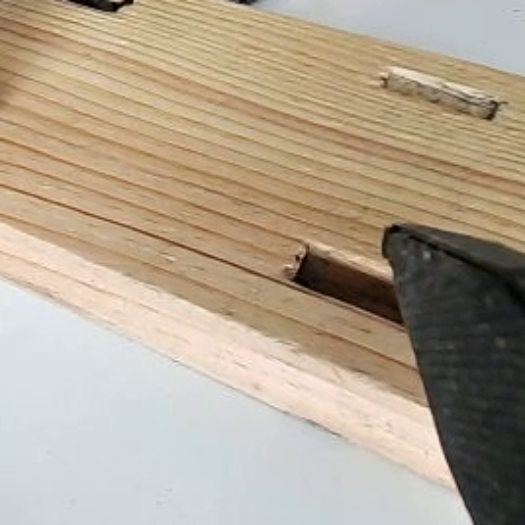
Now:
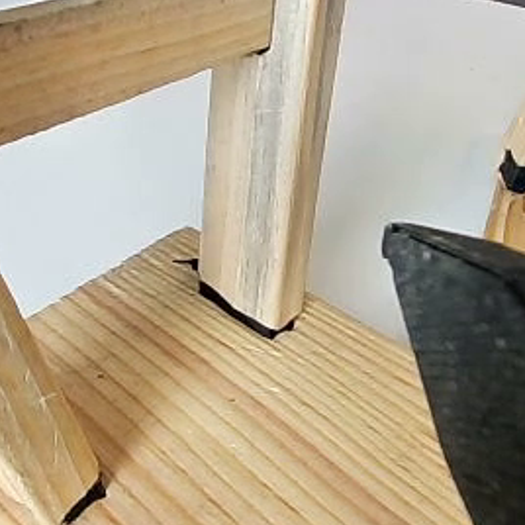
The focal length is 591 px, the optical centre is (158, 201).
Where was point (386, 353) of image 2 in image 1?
[212, 6]
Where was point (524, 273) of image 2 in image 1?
on the gripper
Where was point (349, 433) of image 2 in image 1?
[188, 57]
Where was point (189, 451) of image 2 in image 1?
[56, 90]
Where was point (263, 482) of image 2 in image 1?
[123, 96]
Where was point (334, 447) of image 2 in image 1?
[176, 67]
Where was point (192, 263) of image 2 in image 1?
out of view
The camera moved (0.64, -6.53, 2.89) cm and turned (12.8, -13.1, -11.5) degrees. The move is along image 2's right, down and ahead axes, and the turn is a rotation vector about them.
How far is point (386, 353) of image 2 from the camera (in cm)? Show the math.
In image 1: (212, 6)
Lens distortion: small
With the camera's turn undone = (212, 6) rotated by (-12.8, 13.1, 11.5) degrees = (373, 166)
Disparity in y = 166 - 353 = -187 px
Pixels from centre = 166 - 201 = -35 px
Depth = (focal length * move down - pixels from centre * move ahead) / disparity = (591 * (-6.53) - (-35) * 2.89) / (-187) = (-3859.23 - (-101.15)) / (-187) = -3758.08 / (-187) = 20.1 cm
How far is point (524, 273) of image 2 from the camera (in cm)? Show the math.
In image 1: it moves with the camera, so can't triangulate
Estimated depth: about 6.9 cm
